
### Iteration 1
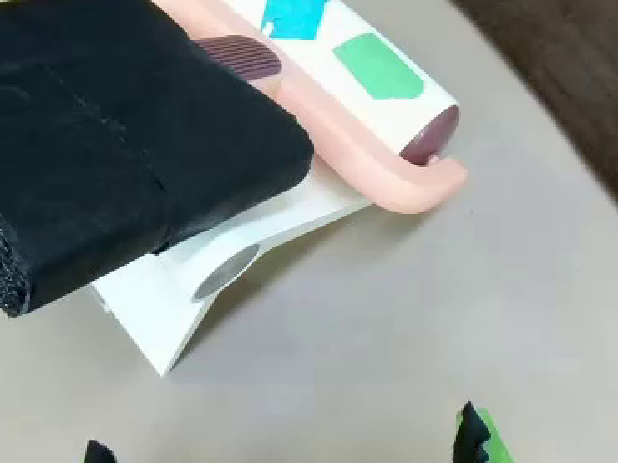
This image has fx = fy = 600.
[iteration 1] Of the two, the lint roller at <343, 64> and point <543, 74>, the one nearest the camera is the lint roller at <343, 64>.

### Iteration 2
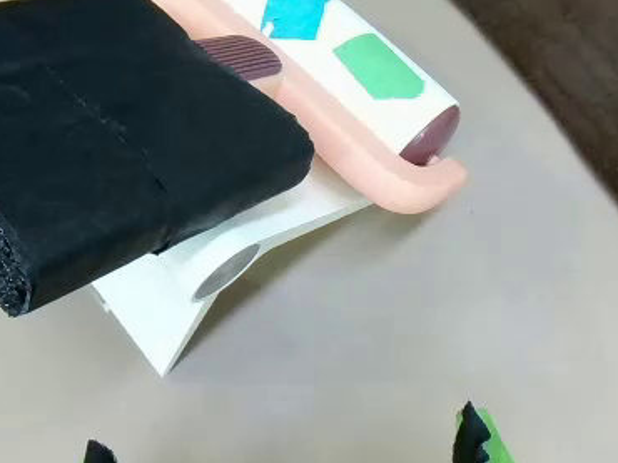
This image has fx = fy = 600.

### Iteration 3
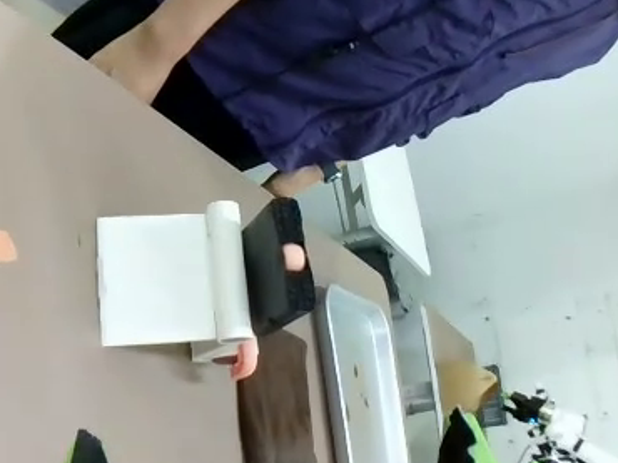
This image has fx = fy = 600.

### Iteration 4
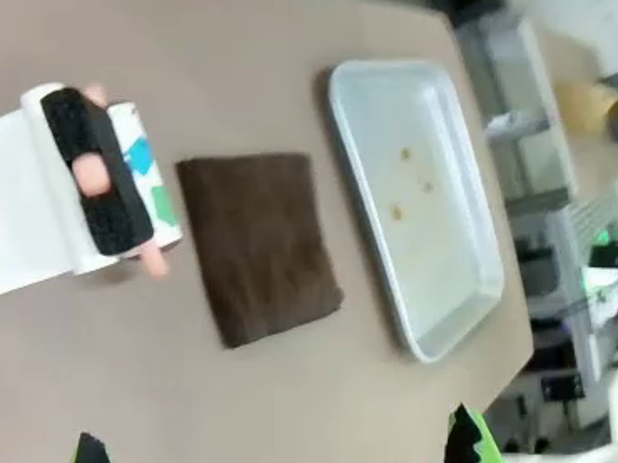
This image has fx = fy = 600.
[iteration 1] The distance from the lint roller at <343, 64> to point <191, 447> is 15.9 cm.

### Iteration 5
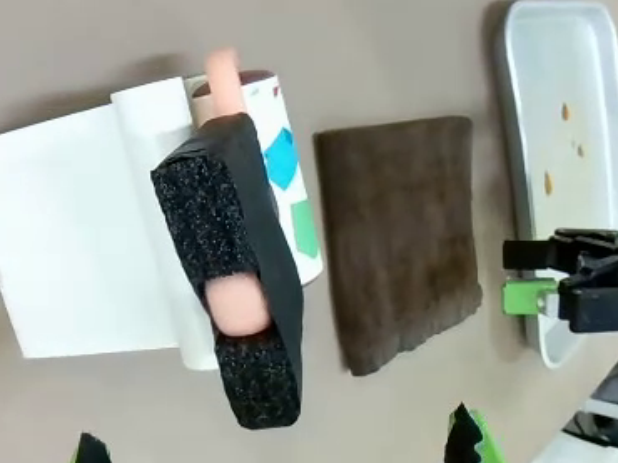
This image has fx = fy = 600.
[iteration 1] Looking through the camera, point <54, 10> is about 14.3 cm away.
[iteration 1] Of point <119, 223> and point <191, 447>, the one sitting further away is point <191, 447>.

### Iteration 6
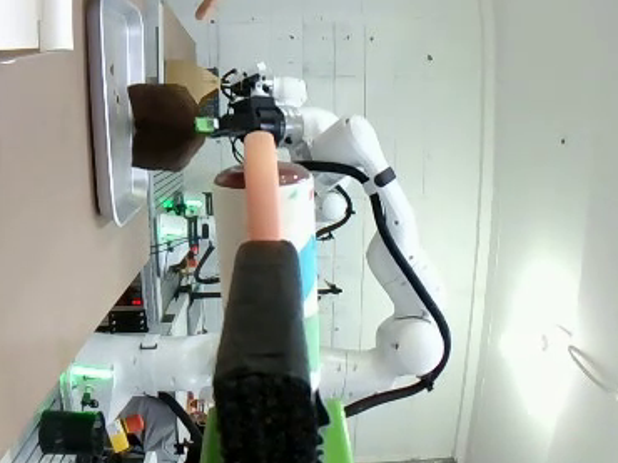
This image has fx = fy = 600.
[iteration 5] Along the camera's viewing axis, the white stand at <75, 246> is 23.2 cm out.
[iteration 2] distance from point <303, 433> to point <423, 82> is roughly 14.0 cm
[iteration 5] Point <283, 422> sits 16.6 cm from the camera.
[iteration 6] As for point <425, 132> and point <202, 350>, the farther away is point <425, 132>.
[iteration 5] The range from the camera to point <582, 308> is 34.6 cm.
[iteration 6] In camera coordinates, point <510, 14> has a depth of 377.2 cm.
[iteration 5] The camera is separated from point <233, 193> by 14.7 cm.
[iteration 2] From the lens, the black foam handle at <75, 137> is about 11.9 cm away.
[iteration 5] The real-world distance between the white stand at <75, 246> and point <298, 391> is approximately 12.1 cm.
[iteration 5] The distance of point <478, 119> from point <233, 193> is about 40.3 cm.
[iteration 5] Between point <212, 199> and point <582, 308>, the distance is 28.3 cm.
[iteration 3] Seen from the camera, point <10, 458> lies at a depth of 31.0 cm.
